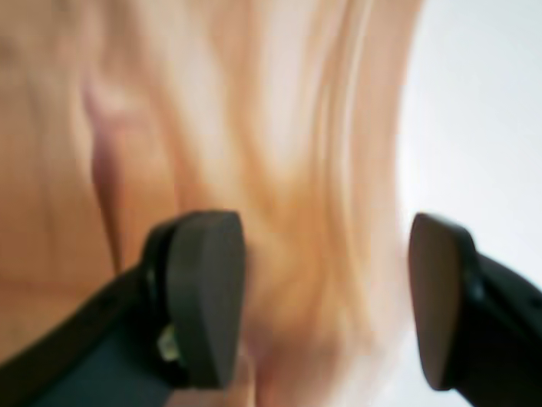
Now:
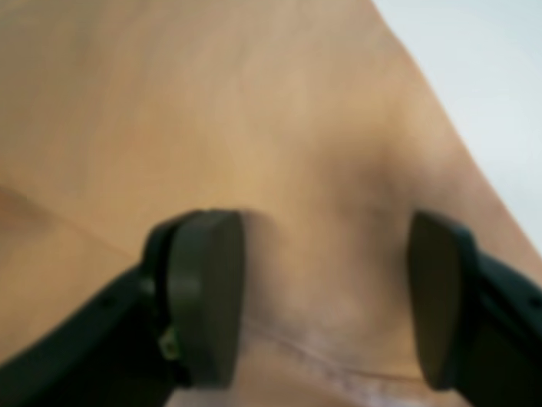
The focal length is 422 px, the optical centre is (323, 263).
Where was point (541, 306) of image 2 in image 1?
on the gripper
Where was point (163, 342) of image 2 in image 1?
on the gripper
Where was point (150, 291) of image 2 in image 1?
on the gripper
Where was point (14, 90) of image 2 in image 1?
out of view
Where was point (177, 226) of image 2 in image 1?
on the gripper
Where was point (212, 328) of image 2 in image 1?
on the gripper
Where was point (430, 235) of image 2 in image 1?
on the gripper
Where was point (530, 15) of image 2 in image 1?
out of view
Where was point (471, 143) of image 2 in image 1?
out of view
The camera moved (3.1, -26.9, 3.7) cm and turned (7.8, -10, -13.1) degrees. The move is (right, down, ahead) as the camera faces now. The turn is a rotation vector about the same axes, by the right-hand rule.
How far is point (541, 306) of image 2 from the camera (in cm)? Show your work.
Match in image 1: it moves with the camera, so can't triangulate
Estimated depth ≈ 7.6 cm
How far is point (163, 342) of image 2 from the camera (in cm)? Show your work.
Match in image 1: it moves with the camera, so can't triangulate
Estimated depth ≈ 8.3 cm
